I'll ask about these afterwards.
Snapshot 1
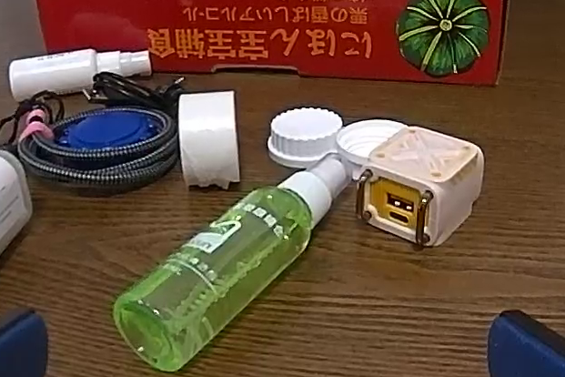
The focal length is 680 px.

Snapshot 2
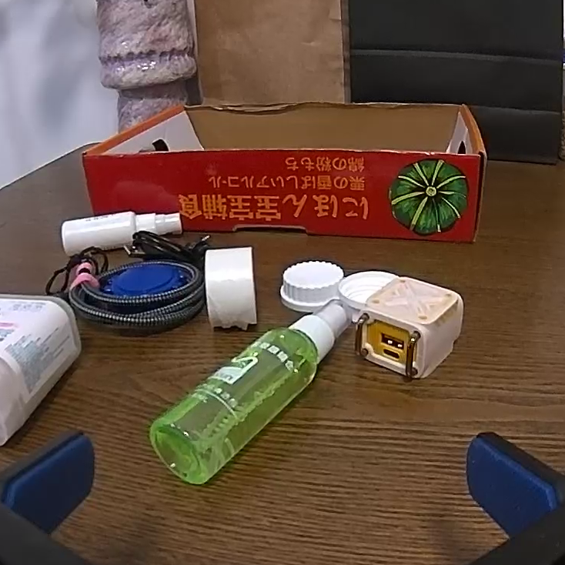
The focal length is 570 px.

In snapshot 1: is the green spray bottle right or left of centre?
Left
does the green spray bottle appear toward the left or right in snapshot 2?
Left
